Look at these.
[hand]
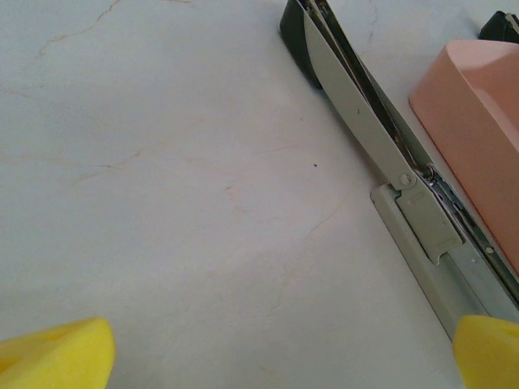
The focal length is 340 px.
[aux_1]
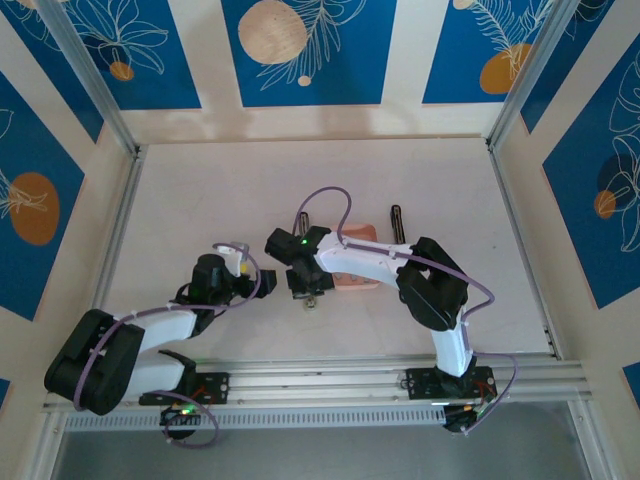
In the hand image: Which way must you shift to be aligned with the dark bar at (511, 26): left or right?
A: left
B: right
B
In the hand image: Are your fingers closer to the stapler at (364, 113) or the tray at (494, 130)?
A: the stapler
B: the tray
A
